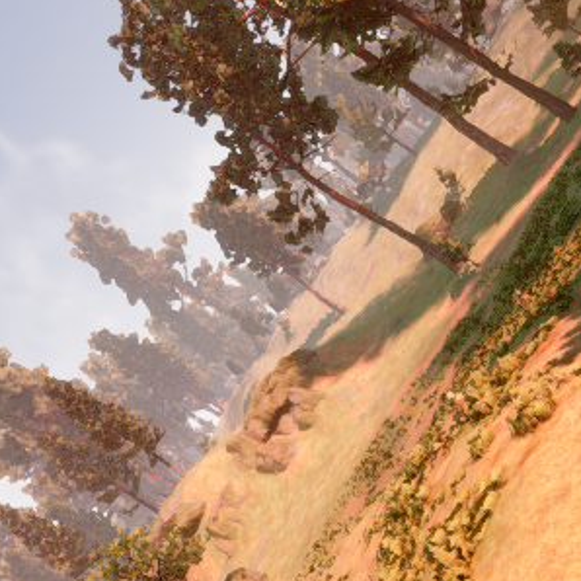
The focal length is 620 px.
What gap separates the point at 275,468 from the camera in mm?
52171

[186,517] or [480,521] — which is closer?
[480,521]

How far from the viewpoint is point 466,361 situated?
85.7ft

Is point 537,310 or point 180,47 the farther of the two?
point 180,47

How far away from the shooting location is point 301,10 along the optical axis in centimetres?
4222

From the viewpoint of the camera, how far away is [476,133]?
50.9 m

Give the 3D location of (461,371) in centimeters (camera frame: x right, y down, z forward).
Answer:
(745, 354, 2603)

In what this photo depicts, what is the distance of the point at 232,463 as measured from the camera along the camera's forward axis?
56.4 m

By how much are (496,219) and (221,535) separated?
112 ft

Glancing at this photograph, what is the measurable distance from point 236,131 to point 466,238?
20055 millimetres

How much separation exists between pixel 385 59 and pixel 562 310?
30.4 meters

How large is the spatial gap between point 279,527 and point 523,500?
140 ft

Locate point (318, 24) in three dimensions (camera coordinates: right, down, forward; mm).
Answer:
(2244, -16734, 42685)

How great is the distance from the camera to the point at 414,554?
32.4 feet

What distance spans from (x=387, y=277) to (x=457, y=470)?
215ft

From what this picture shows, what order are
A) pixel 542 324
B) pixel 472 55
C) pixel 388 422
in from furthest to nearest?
pixel 472 55 → pixel 388 422 → pixel 542 324

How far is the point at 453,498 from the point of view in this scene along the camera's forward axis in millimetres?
9278

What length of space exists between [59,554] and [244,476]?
89.3 ft

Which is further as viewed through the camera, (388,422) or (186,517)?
(186,517)

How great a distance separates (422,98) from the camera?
51698 mm

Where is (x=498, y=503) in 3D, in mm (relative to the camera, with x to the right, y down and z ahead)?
(2629, 2707, 7324)

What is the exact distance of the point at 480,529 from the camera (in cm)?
734

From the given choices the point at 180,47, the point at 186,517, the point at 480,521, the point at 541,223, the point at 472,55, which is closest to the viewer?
the point at 480,521
